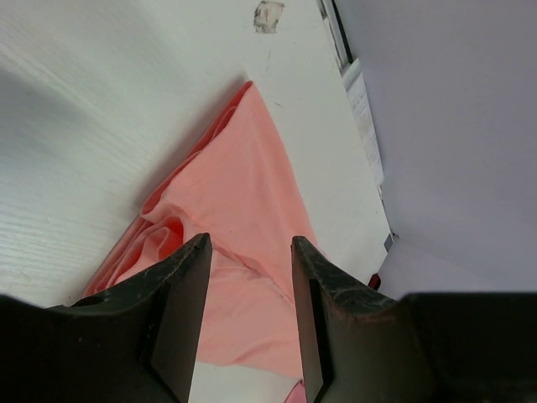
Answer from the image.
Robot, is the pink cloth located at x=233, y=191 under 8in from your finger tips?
Yes
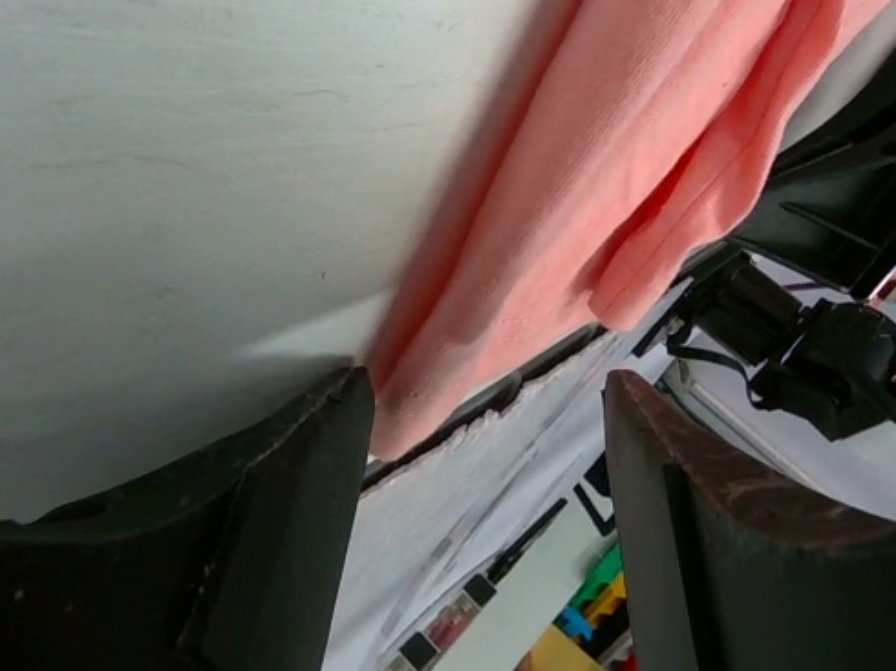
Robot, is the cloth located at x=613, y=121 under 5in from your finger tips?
Yes
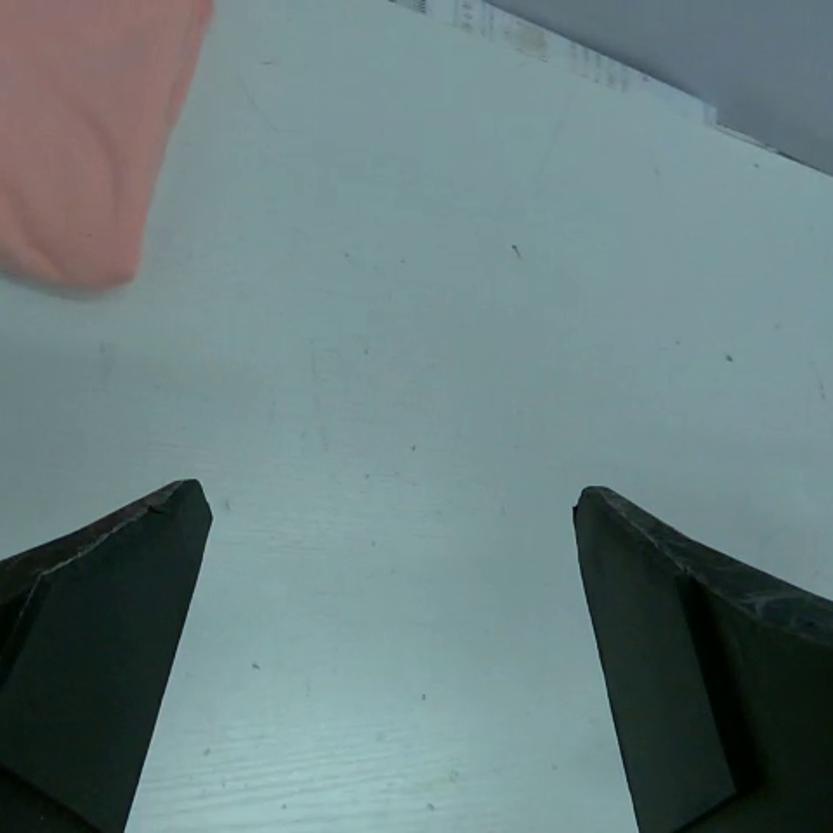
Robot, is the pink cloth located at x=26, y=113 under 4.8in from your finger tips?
No
